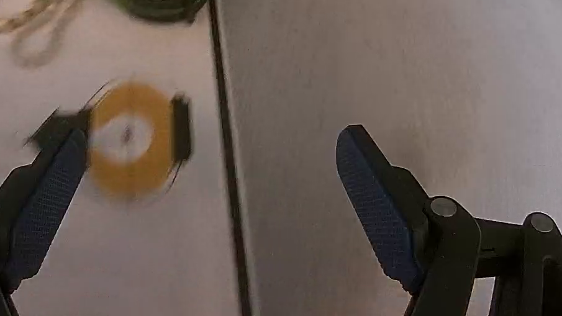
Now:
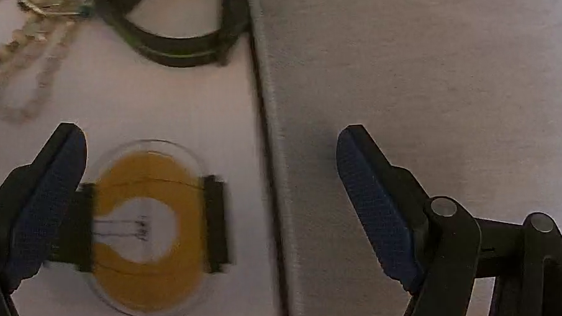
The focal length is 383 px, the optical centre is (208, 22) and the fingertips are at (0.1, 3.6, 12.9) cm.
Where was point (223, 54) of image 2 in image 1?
[191, 15]
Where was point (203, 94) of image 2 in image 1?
[176, 42]
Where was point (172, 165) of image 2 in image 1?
[150, 91]
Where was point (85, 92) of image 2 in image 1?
[87, 43]
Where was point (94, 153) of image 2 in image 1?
[93, 86]
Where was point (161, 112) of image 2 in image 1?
[144, 55]
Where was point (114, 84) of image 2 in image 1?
[110, 36]
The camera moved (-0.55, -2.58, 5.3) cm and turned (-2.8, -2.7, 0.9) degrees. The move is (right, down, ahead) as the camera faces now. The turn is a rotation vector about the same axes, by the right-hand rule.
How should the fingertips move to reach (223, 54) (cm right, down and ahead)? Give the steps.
In image 1: (191, 15)
Lens distortion: small
Without the rotation = (191, 15) rotated by (2.8, 2.7, -0.9) degrees = (209, -4)
Parallax in y = -4 - 54 = -58 px
Pixels from centre = -4 - 22 = -26 px
Depth = (focal length * move down - pixels from centre * move ahead) / parallax = (383 * (-2.58) - (-26) * 5.3) / (-58) = (-988.14 - (-137.8)) / (-58) = -850.34 / (-58) = 14.7 cm
Right of the camera = (x - centre x) * depth / focal length = (223 - 208) * 14.7 / 383 = 0.6 cm
Down from the camera = (y - centre y) * depth / focal length = (54 - 22) * 14.7 / 383 = 1.2 cm
From the fingertips = (right, down, depth) - fingertips = (0.6, 1.2, 14.7) - (0.1, 3.6, 12.9) = (0.5, -2.4, 1.8) cm
Between the fingers? no
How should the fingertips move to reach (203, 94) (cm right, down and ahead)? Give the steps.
In image 1: (176, 42)
Lens distortion: small
Without the rotation = (176, 42) rotated by (2.8, 2.7, -0.9) degrees = (194, 24)
Parallax in y = 24 - 94 = -70 px
Pixels from centre = 24 - 22 = 2 px
Depth = (focal length * move down - pixels from centre * move ahead) / parallax = (383 * (-2.58) - 2 * 5.3) / (-70) = (-988.14 - 10.6) / (-70) = -998.74 / (-70) = 14.3 cm
Right of the camera = (x - centre x) * depth / focal length = (203 - 208) * 14.3 / 383 = -0.2 cm
Down from the camera = (y - centre y) * depth / focal length = (94 - 22) * 14.3 / 383 = 2.7 cm
From the fingertips = (right, down, depth) - fingertips = (-0.2, 2.7, 14.3) - (0.1, 3.6, 12.9) = (-0.3, -0.9, 1.4) cm
Between the fingers? no
